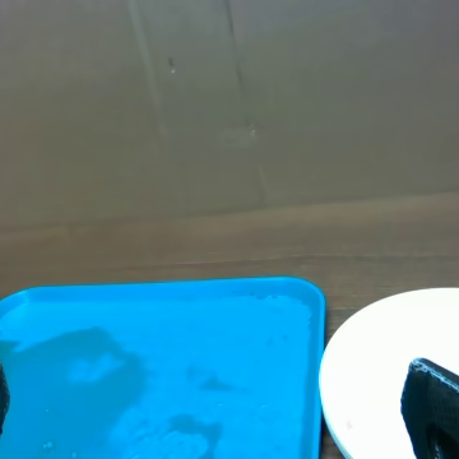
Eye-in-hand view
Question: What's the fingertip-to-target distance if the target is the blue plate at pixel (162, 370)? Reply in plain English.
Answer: The straight-line distance between the gripper tips and the blue plate at pixel (162, 370) is 28.8 centimetres.

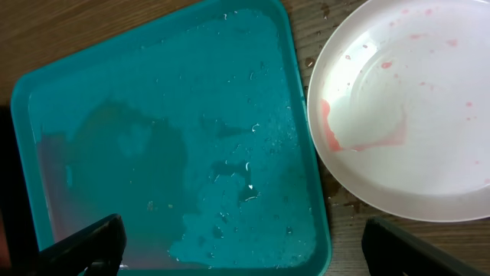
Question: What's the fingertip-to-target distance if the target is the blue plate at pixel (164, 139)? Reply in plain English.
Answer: The straight-line distance between the gripper tips and the blue plate at pixel (164, 139) is 22.3 centimetres.

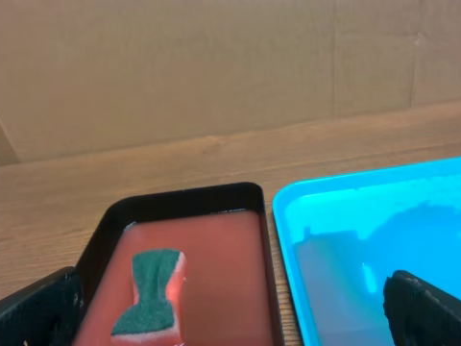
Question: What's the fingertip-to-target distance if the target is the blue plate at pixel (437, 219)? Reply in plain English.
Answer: The straight-line distance between the gripper tips and the blue plate at pixel (437, 219) is 31.6 centimetres.

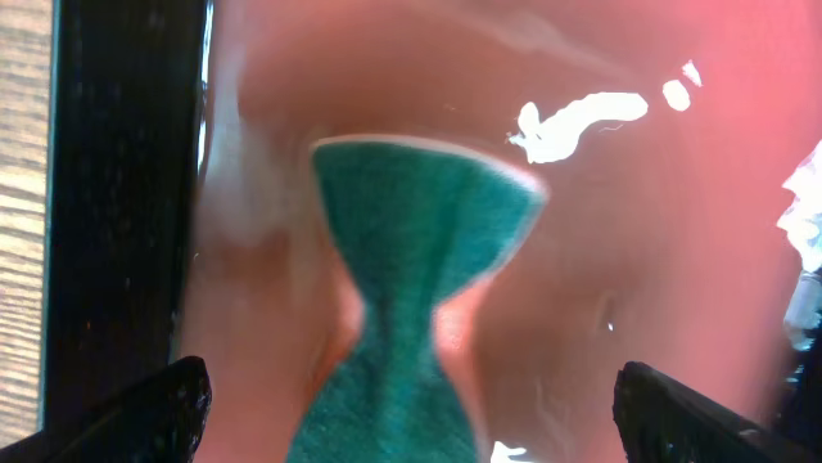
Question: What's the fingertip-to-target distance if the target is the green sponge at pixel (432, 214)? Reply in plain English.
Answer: The straight-line distance between the gripper tips and the green sponge at pixel (432, 214) is 4.3 centimetres.

